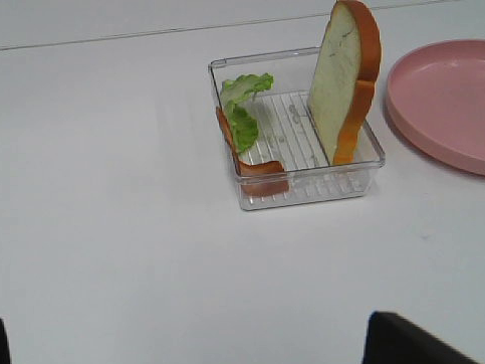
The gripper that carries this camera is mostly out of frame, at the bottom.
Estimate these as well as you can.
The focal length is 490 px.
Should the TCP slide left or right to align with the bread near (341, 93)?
right
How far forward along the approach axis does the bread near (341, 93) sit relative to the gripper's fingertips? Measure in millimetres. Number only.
367
